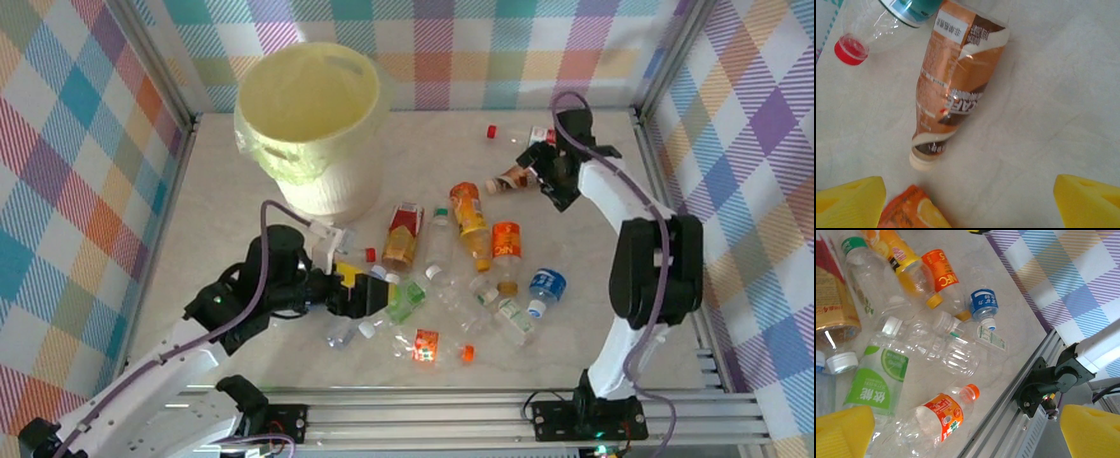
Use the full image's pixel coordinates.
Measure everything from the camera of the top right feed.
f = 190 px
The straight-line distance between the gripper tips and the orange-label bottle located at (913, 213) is 5.2 inches.
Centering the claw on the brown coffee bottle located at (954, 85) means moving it 0.4 inches left and 1.2 inches up.
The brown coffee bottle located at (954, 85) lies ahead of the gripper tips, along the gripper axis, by 2.7 inches.
